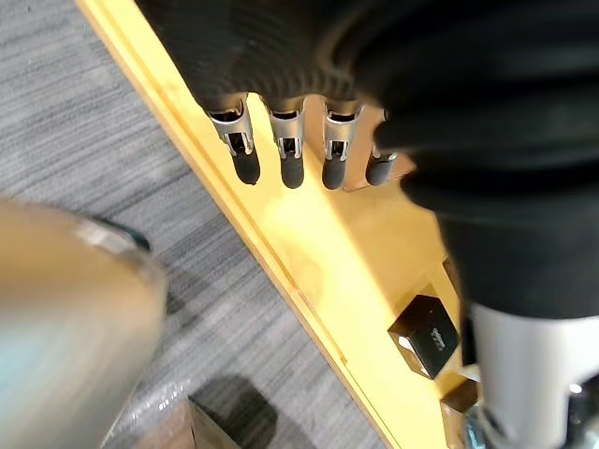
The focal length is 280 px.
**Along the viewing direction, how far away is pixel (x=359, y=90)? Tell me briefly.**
Relative to the camera, pixel (x=359, y=90) sits at a depth of 7.2cm.

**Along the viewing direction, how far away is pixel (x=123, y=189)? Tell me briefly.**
Relative to the camera, pixel (x=123, y=189) sits at a depth of 48.8cm.

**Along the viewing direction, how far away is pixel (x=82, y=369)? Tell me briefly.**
Relative to the camera, pixel (x=82, y=369) sits at a depth of 10.8cm.

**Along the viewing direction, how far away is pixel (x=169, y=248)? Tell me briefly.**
Relative to the camera, pixel (x=169, y=248) sits at a depth of 52.2cm.

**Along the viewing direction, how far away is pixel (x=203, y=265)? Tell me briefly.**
Relative to the camera, pixel (x=203, y=265) sits at a depth of 54.9cm.

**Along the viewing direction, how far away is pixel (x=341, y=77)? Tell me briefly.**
Relative to the camera, pixel (x=341, y=77) sits at a depth of 7.8cm.

